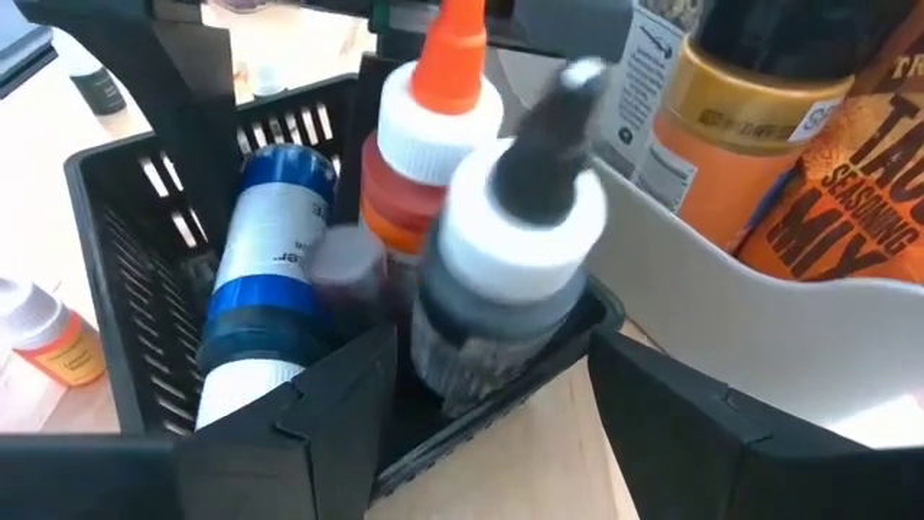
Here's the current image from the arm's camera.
The photo shows the blue food-colour bottle at pixel 267,273, relative to the seasoning packet at pixel 852,159, on the left.
The answer for where the seasoning packet at pixel 852,159 is vertically in the image relative to the blue food-colour bottle at pixel 267,273 is up.
